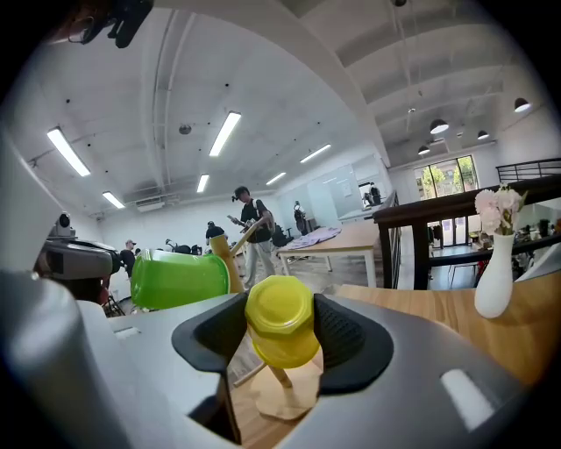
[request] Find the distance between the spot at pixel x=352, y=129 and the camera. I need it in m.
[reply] The spot at pixel x=352, y=129 sits about 3.589 m away.
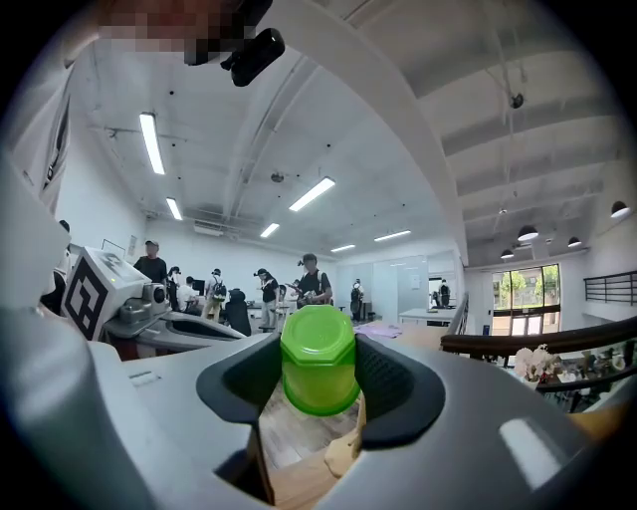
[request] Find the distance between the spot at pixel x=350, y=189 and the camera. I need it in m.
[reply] The spot at pixel x=350, y=189 sits about 3.507 m away.
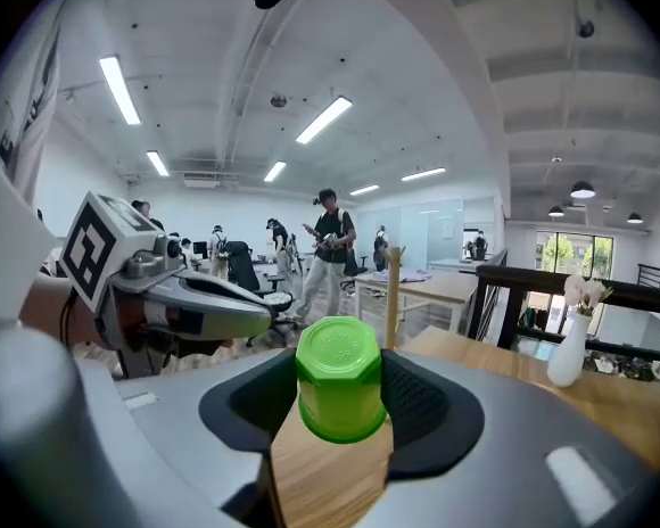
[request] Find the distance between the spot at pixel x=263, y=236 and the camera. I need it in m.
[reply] The spot at pixel x=263, y=236 sits about 5.170 m away.
